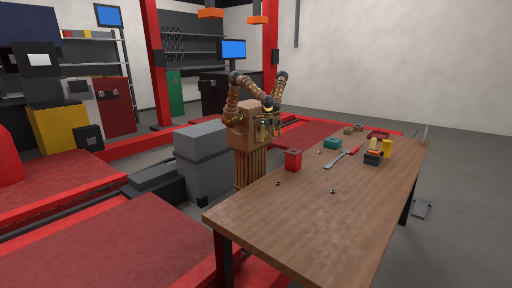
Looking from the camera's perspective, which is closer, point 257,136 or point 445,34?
point 257,136

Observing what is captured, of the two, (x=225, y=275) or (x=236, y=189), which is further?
(x=236, y=189)

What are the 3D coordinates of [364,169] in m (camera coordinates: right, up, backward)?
(0.751, -0.177, -1.681)

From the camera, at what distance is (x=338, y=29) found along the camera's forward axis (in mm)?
6586

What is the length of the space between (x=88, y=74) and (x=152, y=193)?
463.7 cm

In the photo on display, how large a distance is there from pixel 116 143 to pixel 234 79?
344.4cm

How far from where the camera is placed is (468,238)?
230.0 centimetres

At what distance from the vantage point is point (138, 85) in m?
7.230

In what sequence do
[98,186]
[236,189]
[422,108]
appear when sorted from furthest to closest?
[422,108] → [98,186] → [236,189]

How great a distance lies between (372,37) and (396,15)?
0.648m

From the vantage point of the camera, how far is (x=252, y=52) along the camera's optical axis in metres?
8.606

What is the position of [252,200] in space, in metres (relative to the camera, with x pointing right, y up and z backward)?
(-0.019, -0.312, -1.339)

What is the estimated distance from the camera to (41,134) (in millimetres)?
3877

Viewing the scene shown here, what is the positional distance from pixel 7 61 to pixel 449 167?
6593 mm

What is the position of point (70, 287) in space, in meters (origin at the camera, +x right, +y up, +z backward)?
(-1.107, -0.856, -1.449)

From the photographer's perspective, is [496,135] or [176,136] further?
[496,135]

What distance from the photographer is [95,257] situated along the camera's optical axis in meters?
1.661

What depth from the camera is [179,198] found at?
111.57 inches

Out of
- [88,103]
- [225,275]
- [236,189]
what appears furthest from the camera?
[88,103]

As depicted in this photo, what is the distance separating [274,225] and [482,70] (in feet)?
20.754

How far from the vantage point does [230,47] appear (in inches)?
212.09

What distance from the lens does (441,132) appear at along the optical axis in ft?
17.426

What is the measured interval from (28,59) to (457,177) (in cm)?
554.2
